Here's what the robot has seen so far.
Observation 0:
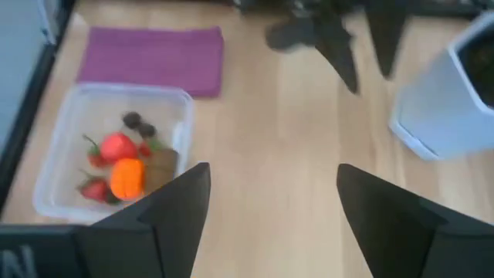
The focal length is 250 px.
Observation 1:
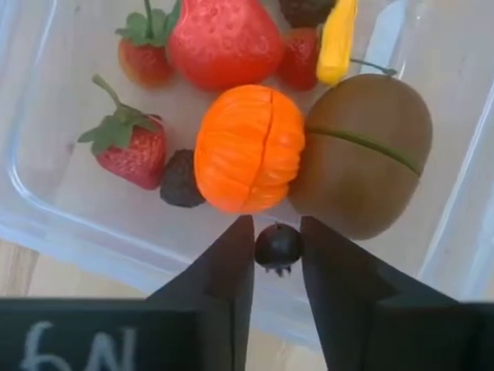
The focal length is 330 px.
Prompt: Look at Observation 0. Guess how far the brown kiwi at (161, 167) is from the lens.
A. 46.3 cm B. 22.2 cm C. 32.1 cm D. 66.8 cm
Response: C

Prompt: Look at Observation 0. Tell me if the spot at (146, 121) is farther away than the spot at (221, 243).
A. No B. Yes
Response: B

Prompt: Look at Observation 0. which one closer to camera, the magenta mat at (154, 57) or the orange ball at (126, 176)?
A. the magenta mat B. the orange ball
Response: B

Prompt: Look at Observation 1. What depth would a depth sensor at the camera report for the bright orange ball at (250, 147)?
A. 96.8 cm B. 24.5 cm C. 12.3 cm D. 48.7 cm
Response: C

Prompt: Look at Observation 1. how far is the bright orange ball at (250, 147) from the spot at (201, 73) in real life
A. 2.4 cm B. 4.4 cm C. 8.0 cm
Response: B

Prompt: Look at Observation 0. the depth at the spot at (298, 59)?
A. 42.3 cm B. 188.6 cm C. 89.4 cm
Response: A

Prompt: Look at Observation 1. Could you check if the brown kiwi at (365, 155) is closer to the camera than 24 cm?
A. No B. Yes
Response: B

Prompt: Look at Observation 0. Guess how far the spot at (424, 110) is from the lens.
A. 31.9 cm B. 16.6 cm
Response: A

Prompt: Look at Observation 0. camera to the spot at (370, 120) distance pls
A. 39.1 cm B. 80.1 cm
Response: A

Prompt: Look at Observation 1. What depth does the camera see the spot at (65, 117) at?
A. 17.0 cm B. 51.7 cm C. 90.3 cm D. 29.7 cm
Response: A

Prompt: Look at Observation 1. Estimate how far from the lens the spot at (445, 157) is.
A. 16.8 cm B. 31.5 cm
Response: A

